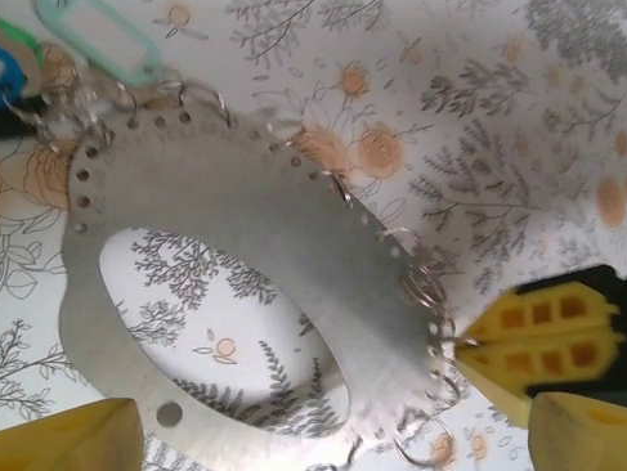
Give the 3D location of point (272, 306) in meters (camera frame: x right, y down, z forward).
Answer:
(-0.018, 0.031, 0.220)

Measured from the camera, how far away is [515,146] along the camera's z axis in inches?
12.56

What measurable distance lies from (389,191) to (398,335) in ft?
0.262

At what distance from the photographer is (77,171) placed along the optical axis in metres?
0.185

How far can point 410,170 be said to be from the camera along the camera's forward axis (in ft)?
0.885

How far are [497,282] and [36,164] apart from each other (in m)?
0.245

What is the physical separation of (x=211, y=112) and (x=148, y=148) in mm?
31

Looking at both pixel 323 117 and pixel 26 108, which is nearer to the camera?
pixel 26 108

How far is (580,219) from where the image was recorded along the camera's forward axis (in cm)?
34.8

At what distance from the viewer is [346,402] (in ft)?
0.768

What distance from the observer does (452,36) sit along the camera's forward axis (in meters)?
0.299

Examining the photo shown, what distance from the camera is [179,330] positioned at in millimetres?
199

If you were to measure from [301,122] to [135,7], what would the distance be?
8.4cm

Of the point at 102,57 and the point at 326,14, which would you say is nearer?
the point at 102,57

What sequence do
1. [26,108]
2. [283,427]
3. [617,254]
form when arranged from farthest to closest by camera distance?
[617,254], [283,427], [26,108]

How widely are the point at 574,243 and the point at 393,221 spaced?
16.3cm

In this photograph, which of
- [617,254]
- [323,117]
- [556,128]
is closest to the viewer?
[323,117]

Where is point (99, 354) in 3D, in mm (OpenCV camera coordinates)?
(-77, 43, 183)

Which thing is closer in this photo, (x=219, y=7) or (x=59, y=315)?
(x=59, y=315)

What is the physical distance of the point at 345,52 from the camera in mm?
255

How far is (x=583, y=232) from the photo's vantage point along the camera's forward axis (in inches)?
13.75

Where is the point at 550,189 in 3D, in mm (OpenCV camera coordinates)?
(160, -31, 333)

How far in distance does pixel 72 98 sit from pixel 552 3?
33.7 centimetres
